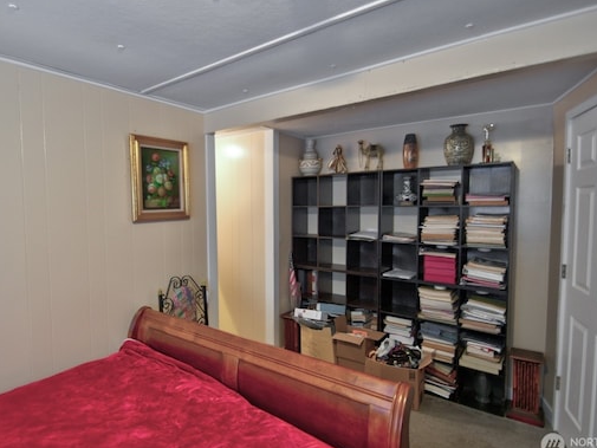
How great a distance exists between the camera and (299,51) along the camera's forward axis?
5.62 feet

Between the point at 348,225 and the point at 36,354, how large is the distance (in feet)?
8.77

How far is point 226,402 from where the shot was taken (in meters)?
1.51

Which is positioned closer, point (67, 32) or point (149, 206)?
point (67, 32)

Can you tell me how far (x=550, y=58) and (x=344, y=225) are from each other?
2294mm

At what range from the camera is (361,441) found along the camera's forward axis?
1.29m

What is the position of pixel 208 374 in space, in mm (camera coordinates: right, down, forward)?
(-504, 832, 1796)

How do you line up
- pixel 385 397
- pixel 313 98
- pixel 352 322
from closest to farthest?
1. pixel 385 397
2. pixel 313 98
3. pixel 352 322

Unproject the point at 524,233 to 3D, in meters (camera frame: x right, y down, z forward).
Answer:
(1.86, 0.08, 2.84)

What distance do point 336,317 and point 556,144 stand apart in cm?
224

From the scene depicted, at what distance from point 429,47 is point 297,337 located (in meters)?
2.71

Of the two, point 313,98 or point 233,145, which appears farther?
point 233,145

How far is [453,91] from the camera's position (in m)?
2.34

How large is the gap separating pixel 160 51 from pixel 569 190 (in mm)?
2666

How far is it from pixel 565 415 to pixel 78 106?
146 inches

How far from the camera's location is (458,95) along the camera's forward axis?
243cm

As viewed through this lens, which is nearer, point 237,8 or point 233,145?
point 237,8

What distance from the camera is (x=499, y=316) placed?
2687mm

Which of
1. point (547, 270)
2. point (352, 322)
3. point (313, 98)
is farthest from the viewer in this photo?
point (352, 322)

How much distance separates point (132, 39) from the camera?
5.05 ft

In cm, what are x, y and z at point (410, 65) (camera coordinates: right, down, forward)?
(60, -85, 180)

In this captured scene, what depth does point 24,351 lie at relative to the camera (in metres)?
1.74

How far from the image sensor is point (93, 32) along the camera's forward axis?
4.77 feet
